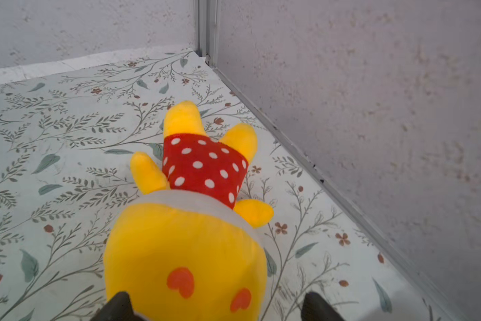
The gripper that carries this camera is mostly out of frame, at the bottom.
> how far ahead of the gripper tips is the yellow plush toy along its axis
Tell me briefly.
The yellow plush toy: 1.6 in.
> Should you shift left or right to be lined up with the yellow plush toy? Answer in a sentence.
For the yellow plush toy, it's left.
